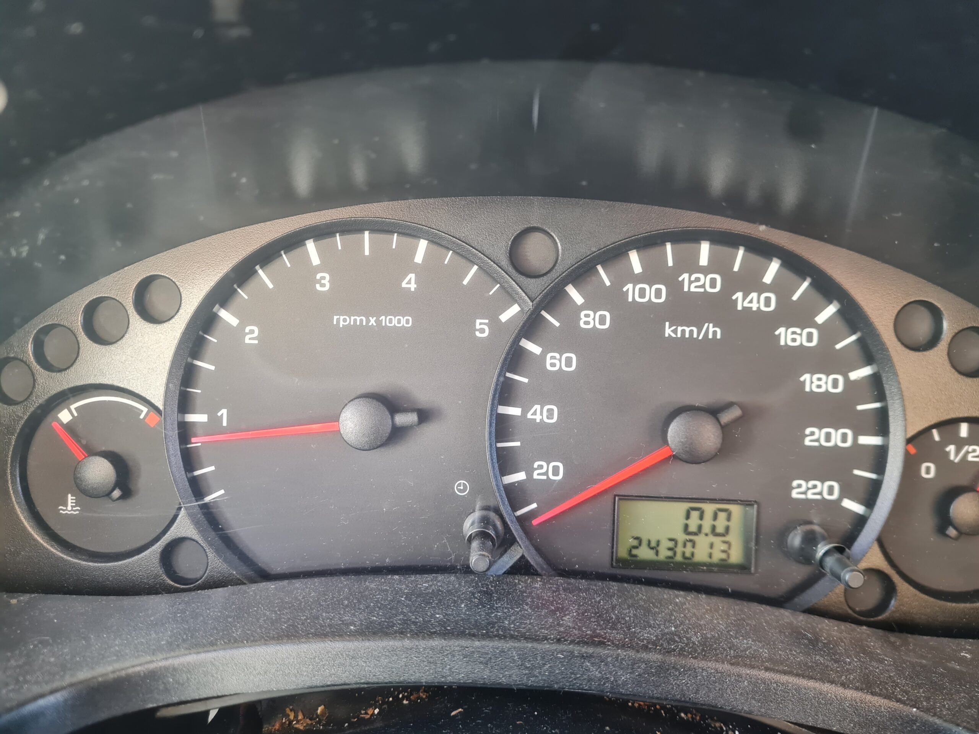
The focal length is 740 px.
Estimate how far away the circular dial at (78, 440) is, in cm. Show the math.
Opposite edges: (102, 389), (102, 554)
Physical span ≈ 4.8 cm
Span in pixels = 554 - 389 = 165 px
Distance = focal length × physical span / span in pixels = 740 × 4.8 / 165 = 21.5 cm
